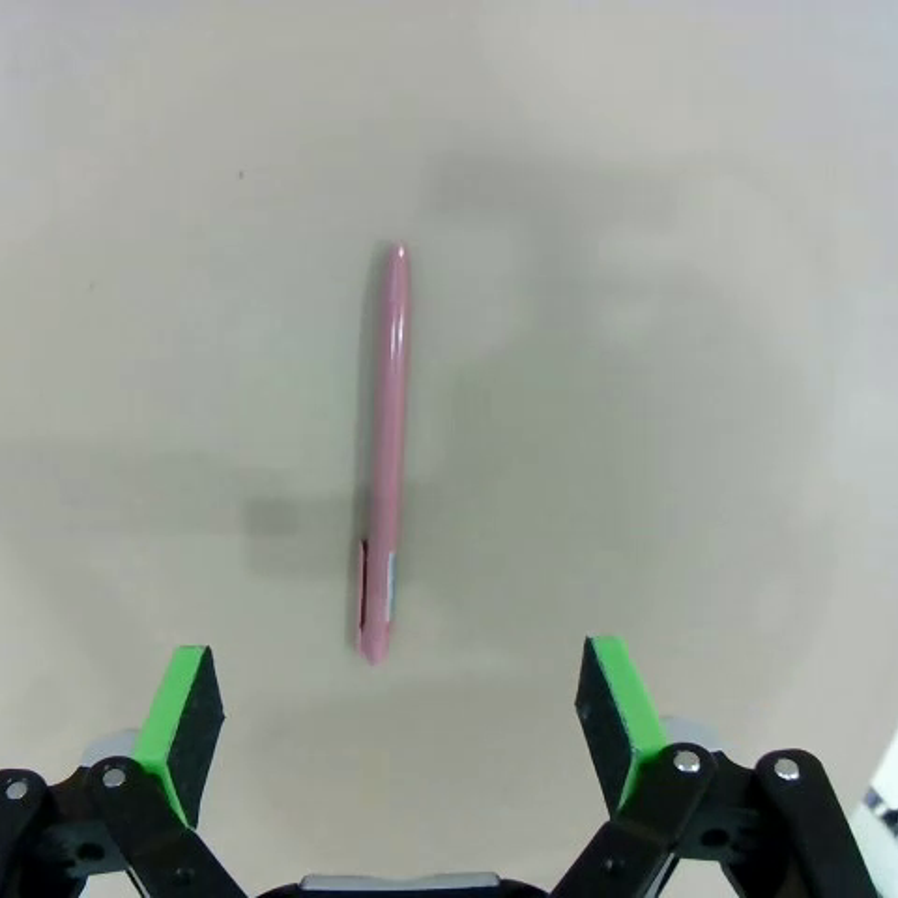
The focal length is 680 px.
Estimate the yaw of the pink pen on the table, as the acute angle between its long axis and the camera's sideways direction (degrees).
Approx. 85°.
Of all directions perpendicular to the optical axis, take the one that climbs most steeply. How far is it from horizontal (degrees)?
Approx. 16°.
